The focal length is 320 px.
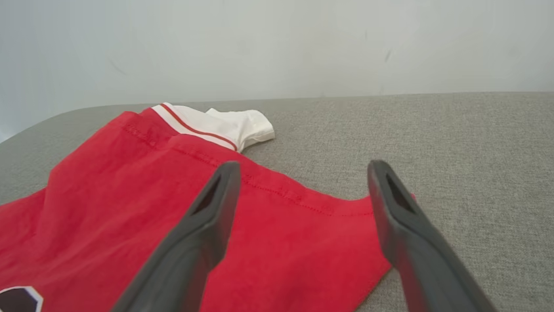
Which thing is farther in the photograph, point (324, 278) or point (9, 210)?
point (9, 210)

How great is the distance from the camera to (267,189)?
0.739 feet

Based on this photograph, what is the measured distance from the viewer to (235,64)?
0.577 m

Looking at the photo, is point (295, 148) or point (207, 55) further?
point (207, 55)

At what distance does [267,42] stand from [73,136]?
31.0 centimetres

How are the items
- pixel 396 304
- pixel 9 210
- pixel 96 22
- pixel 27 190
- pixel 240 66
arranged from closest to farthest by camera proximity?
pixel 396 304, pixel 9 210, pixel 27 190, pixel 240 66, pixel 96 22

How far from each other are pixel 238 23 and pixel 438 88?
1.120 feet

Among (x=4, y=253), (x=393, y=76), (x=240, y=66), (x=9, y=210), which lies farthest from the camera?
(x=240, y=66)

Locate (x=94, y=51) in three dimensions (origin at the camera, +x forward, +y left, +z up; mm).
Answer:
(686, 373, 216)

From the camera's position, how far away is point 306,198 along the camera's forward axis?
0.709 feet

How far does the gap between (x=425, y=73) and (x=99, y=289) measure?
0.469 meters

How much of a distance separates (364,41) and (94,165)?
1.277ft

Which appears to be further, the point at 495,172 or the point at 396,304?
the point at 495,172

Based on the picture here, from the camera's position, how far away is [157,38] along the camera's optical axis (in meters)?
0.609

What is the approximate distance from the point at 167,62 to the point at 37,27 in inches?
12.70

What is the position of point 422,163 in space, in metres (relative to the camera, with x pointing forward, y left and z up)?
(0.231, -0.109, -0.006)

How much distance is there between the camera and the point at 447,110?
29.6cm

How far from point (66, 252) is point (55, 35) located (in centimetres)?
66.5

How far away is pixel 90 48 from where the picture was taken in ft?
2.243

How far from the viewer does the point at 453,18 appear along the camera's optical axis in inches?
16.01

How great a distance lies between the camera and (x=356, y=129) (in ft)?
0.970

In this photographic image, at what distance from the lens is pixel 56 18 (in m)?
0.674

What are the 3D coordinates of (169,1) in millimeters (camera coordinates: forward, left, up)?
(557, 184, 266)
